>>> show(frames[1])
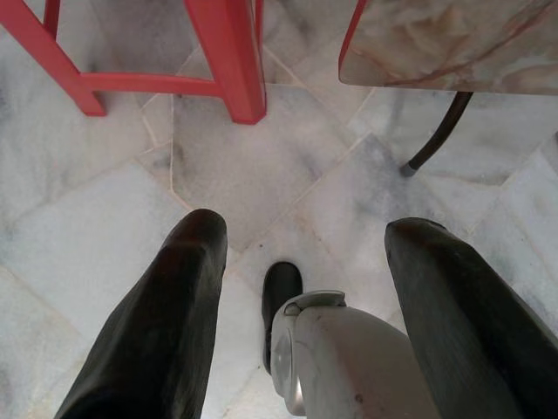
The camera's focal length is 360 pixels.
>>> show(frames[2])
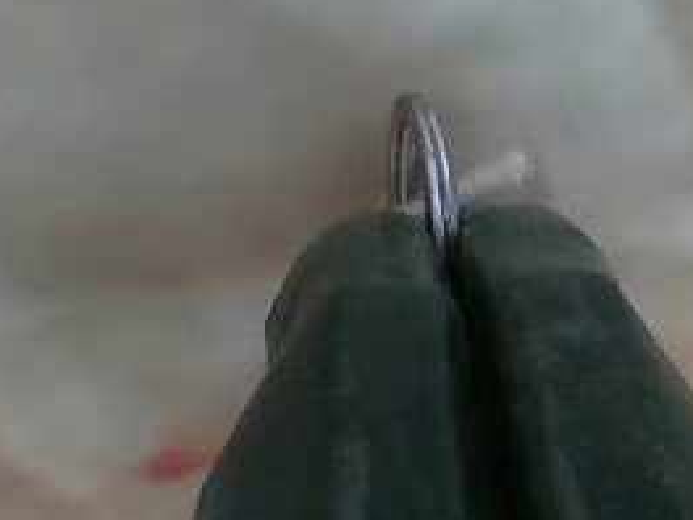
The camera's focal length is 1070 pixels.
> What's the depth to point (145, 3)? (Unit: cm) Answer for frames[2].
10.2 cm
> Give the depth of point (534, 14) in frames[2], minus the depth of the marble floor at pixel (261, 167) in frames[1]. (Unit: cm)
-53.5 cm
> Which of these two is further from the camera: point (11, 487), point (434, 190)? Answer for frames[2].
point (11, 487)
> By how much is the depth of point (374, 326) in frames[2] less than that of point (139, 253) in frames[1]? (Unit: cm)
55.3 cm
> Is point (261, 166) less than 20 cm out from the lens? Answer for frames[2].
yes
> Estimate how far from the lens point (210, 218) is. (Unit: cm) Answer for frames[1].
9.7 cm
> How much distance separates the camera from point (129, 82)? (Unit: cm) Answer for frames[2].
10.6 cm
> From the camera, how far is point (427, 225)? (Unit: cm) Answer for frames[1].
9.2 cm
